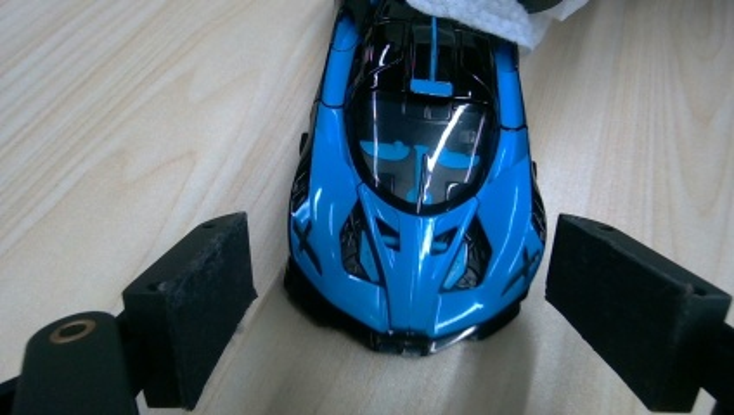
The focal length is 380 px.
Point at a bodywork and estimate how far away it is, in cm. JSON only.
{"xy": [416, 227], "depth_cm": 9.7}
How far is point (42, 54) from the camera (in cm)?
14.5
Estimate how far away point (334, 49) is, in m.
0.12
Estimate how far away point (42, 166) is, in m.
0.12
